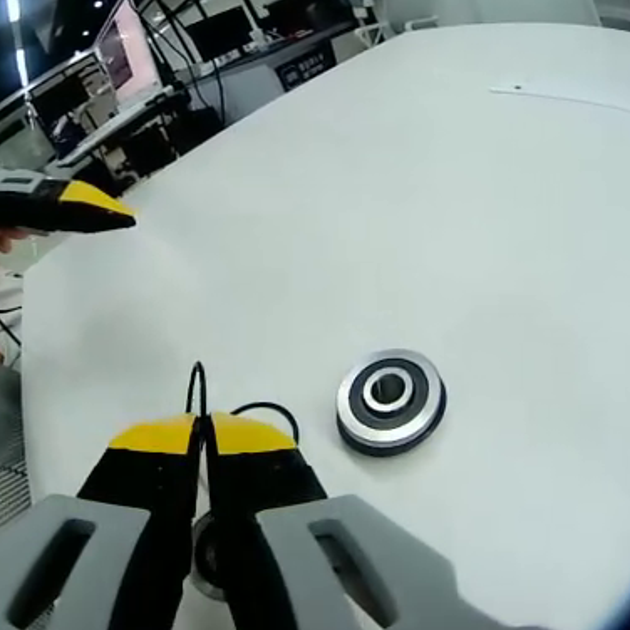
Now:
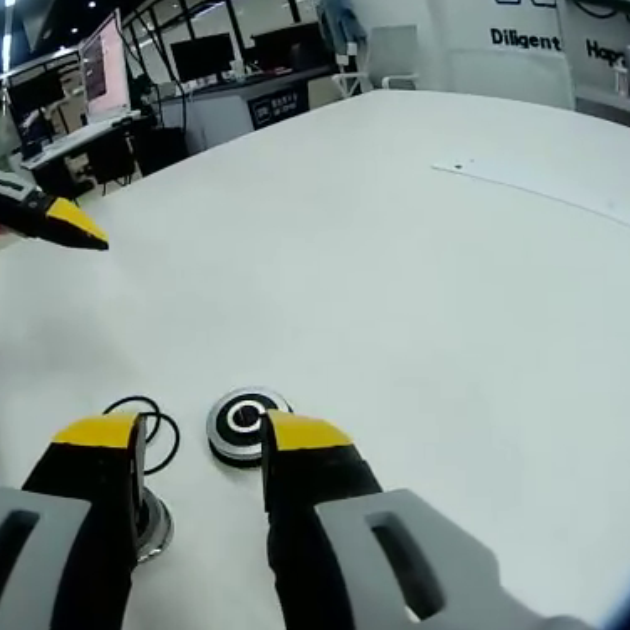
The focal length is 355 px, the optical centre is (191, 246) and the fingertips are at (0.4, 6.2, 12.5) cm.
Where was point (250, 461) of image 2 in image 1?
[395, 444]
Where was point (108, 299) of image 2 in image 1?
[161, 286]
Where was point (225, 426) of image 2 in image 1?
[360, 404]
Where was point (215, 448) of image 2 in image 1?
[347, 433]
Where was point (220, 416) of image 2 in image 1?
[353, 392]
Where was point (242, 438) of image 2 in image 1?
[383, 417]
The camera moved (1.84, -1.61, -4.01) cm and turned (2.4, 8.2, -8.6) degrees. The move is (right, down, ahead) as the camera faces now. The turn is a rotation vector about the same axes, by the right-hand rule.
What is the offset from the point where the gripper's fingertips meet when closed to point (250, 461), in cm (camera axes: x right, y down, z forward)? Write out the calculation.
In image 1: (395, 444)
Lens distortion: too large to triangulate
Estimated depth ≈ 14.4 cm
Right of the camera ≈ 2.8 cm
Down from the camera ≈ 10.2 cm
Offset = (right, down, depth) − fingertips = (2.8, 10.2, 14.4) − (0.4, 6.2, 12.5) = (2.4, 4.0, 1.9) cm
If I closed now, would that point be between the fingertips? no
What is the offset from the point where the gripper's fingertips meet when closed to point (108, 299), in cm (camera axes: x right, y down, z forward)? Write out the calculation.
In image 1: (161, 286)
Lens distortion: small
With the camera's turn undone = (161, 286) rotated by (-2.4, -8.2, 8.6) degrees = (102, 293)
Shift in x = 102 − 108 = -6 px, too small to triangulate
Estimated depth ≈ 32.6 cm
Right of the camera ≈ -7.8 cm
Down from the camera ≈ 5.0 cm
Offset = (right, down, depth) − fingertips = (-7.8, 5.0, 32.6) − (0.4, 6.2, 12.5) = (-8.2, -1.2, 20.1) cm
If I closed now, would that point be between the fingertips? no
